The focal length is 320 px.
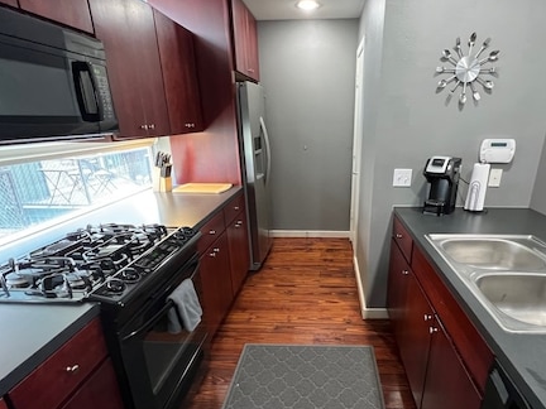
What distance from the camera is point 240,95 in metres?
2.96

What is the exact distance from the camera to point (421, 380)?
4.69 feet

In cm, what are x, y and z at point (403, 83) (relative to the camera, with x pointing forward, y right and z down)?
(201, 83, -74)

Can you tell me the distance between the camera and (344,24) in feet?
12.4

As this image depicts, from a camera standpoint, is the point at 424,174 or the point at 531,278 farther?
the point at 424,174

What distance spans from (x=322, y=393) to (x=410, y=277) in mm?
856

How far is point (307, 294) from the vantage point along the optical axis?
9.48ft

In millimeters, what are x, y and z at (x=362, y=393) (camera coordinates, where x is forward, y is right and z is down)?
(1734, 527, 1119)

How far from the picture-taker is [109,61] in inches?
76.2

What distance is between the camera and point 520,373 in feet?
2.18

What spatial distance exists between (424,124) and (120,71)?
1822 mm

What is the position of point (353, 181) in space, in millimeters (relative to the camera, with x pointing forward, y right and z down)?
(3852, 992, -261)

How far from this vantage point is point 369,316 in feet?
8.03

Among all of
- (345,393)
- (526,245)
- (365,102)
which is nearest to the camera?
(526,245)

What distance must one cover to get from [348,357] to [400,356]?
0.35m

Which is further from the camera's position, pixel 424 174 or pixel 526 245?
pixel 424 174

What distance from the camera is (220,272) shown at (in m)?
2.44

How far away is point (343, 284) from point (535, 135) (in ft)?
6.30

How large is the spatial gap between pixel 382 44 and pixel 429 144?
68cm

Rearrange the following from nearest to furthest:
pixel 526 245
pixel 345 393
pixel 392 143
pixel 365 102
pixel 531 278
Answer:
pixel 531 278, pixel 526 245, pixel 345 393, pixel 392 143, pixel 365 102

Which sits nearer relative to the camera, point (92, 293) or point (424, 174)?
point (92, 293)

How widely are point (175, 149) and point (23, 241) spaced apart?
1.51 m

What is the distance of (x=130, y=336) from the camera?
125cm
